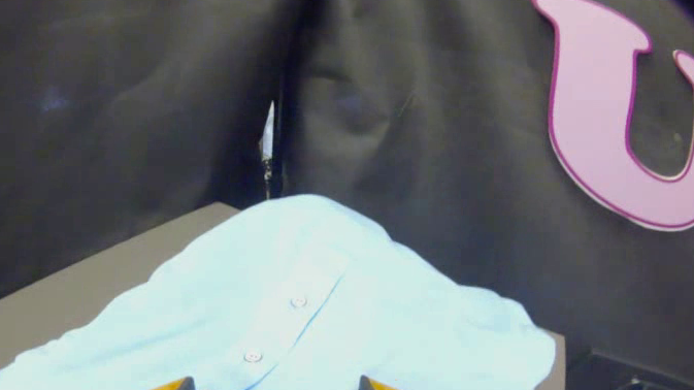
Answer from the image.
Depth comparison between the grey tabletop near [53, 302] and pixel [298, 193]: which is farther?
pixel [298, 193]

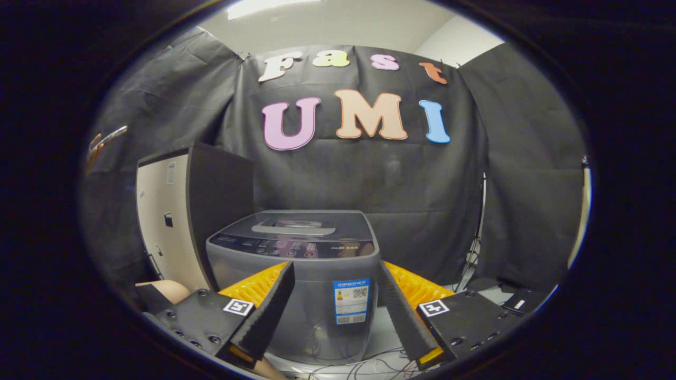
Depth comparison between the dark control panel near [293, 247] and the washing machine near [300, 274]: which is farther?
dark control panel

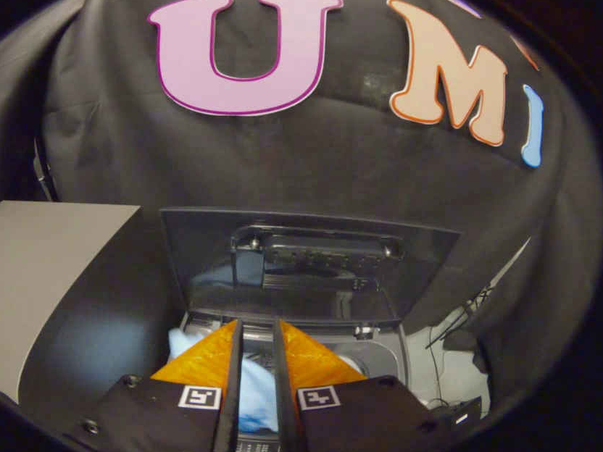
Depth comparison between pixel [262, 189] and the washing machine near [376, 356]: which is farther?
pixel [262, 189]

